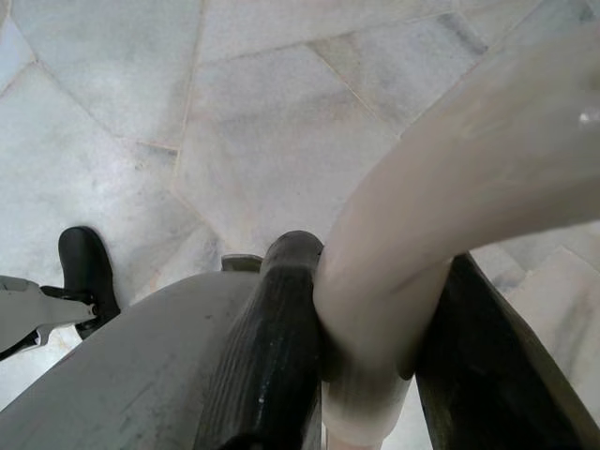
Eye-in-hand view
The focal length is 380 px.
What's the z-distance of pixel 424,117 from the camera? A rough figure will do. Say it as you would aloud.
=> Seven centimetres
If you measured straight from pixel 518,89 to pixel 122,173 with a ruler, what would you get? A rough figure will do. Say it as you would aloud.
=> Sixty-four centimetres
Nearer to camera: pixel 518,89, or pixel 389,13?
=> Pixel 518,89
Which object lies further away from the lens, pixel 499,114 or pixel 208,259?
=> Pixel 208,259
Tell me the distance from the viewpoint to pixel 122,173. A rough figure will do. Say it as you would aloud.
=> Sixty-one centimetres
